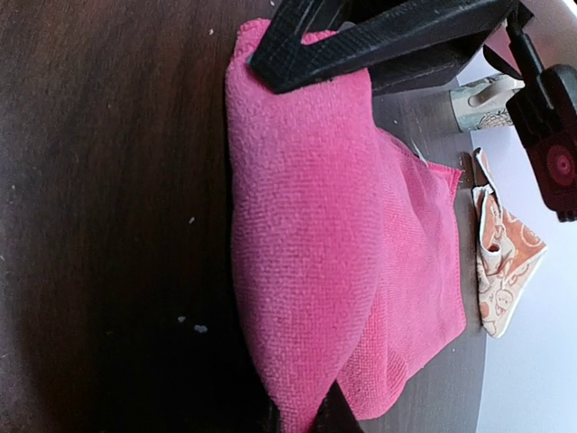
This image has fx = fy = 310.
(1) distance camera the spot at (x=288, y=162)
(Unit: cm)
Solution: 7.1 cm
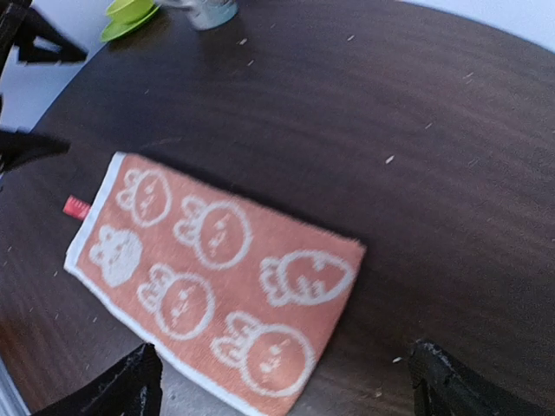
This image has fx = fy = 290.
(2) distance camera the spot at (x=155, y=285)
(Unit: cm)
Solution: 20.5 cm
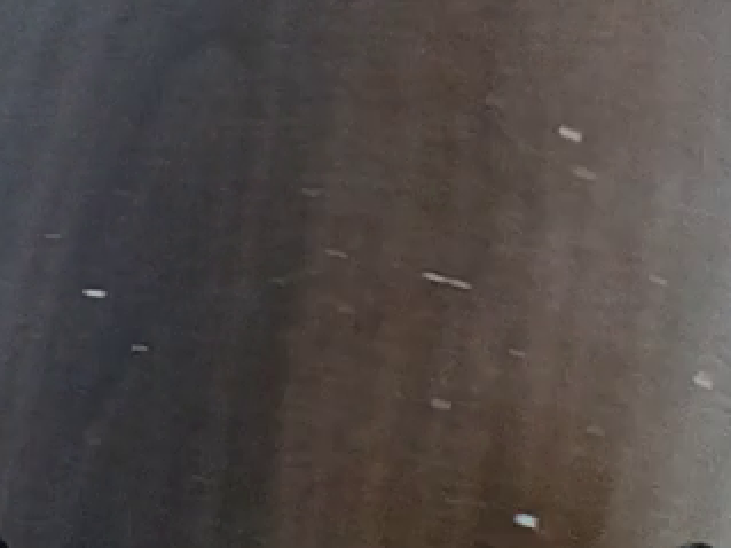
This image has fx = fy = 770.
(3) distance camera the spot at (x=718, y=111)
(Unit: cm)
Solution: 16.1 cm
